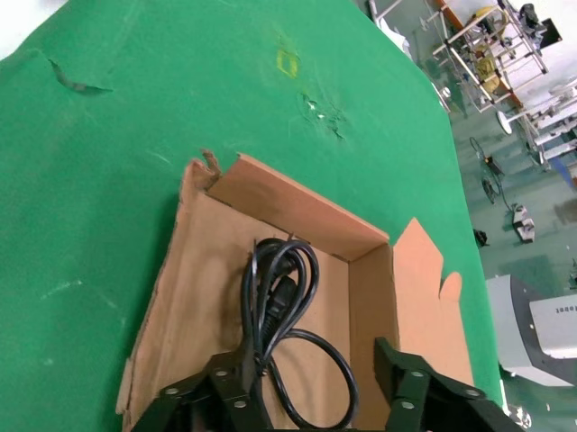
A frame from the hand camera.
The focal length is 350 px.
Operator: Compute the depth difference, point (470, 80) minus point (98, 250). Give it in centimetres. Number only.
Robot: 392.4
Operator: how far away is point (315, 77) from point (470, 80)
Give it in centimetres. Number only.
Robot: 447.0
Operator: Where along the depth axis is point (403, 337), counting from the camera (centimetres)? Number only.
Robot: 31.0
Operator: In the actual world, point (527, 71) is how far from point (403, 337) (centimetres)? Number only.
Robot: 504.8
Operator: Can you tell how far point (527, 71) is from the camera (centimetres)? Number only.
Robot: 414.2
Operator: How much distance separates the camera from point (315, 77) (centimetres)? Number only.
Robot: 47.2
